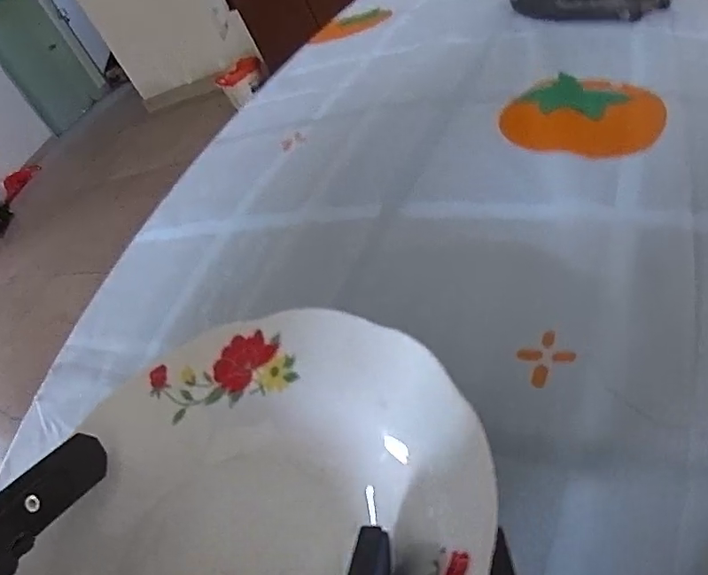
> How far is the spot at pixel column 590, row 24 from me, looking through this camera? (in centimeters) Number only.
34.1
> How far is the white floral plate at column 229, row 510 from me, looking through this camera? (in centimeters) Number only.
16.6
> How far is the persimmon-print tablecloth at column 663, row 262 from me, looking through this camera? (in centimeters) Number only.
17.5
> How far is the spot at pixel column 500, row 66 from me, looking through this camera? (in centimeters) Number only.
32.8
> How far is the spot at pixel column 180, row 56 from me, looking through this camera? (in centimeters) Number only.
327.3
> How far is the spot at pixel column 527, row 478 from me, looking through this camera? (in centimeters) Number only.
14.2
